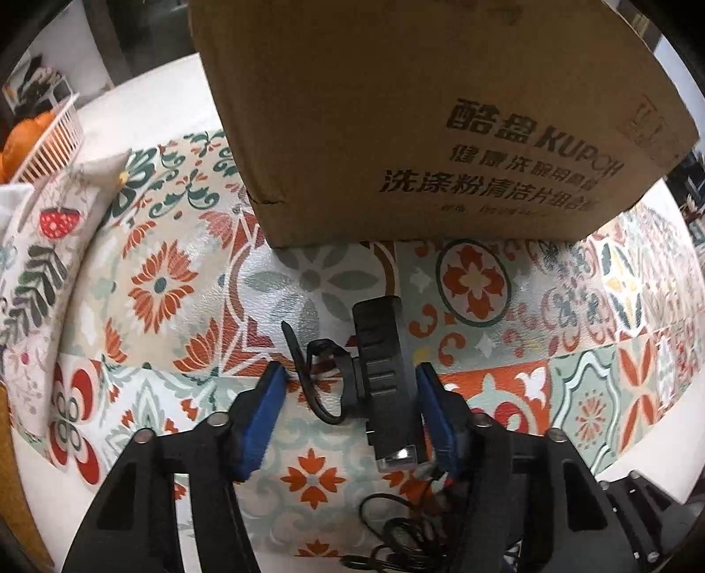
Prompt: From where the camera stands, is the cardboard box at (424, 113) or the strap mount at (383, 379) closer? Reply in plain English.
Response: Looking at the cardboard box at (424, 113) and the strap mount at (383, 379), what sits nearer the lens is the cardboard box.

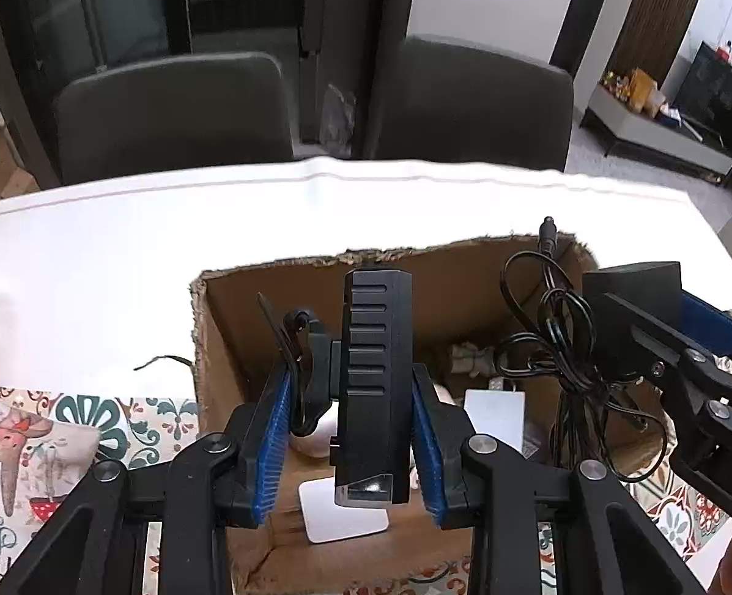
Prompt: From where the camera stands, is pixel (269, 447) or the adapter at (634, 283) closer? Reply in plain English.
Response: Looking at pixel (269, 447) and the adapter at (634, 283), what sits nearer the lens is pixel (269, 447).

